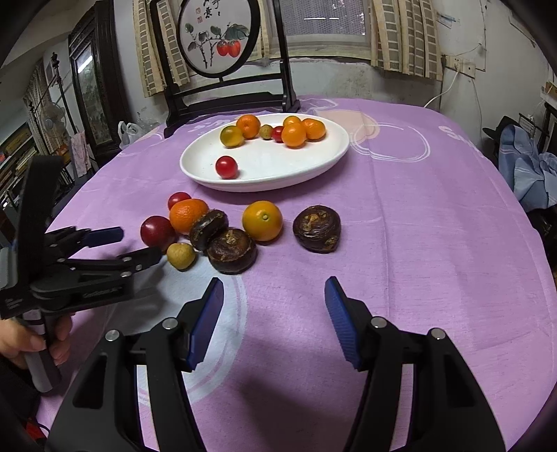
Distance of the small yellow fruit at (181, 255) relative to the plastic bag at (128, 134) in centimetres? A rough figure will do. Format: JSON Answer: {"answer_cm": 123}
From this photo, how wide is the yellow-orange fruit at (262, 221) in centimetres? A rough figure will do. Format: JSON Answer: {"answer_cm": 4}
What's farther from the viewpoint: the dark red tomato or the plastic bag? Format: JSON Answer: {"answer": "plastic bag"}
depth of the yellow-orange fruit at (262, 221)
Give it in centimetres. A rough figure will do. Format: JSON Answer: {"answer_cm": 18}
